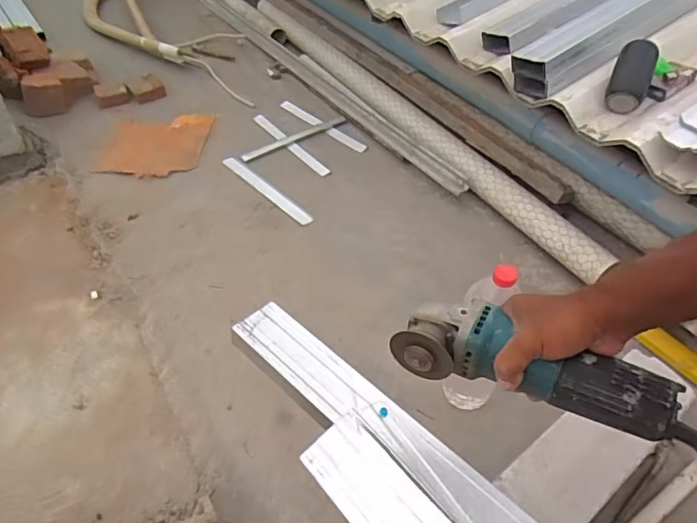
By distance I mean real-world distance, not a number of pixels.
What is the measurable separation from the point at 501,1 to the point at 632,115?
0.417m

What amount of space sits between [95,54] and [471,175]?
133.3cm

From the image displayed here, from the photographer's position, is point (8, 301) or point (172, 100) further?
point (172, 100)

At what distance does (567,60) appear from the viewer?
3.171ft

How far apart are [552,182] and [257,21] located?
47.60 inches

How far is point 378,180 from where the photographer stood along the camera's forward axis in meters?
1.322

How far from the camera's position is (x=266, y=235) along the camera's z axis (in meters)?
1.179

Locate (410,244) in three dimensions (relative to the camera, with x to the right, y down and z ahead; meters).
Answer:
(0.137, -0.038, 1.160)

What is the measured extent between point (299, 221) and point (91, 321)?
478mm

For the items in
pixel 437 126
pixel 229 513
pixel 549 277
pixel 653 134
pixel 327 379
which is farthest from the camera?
pixel 437 126

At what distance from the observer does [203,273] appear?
1.092 meters

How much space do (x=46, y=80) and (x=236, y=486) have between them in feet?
4.021

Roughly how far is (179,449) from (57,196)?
73.1cm

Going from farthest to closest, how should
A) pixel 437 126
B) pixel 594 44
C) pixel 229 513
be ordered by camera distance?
pixel 437 126 → pixel 594 44 → pixel 229 513

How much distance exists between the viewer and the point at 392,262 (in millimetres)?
1119

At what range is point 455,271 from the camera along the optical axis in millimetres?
1097

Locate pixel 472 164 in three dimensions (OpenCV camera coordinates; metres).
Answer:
(0.293, -0.229, 1.240)

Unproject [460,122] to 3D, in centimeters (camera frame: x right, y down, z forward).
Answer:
(28.5, -35.5, 133.5)

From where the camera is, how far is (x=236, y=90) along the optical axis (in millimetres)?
1614

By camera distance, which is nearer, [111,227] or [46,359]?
[46,359]

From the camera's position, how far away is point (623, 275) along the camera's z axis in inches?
17.37

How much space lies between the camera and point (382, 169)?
133.3 cm
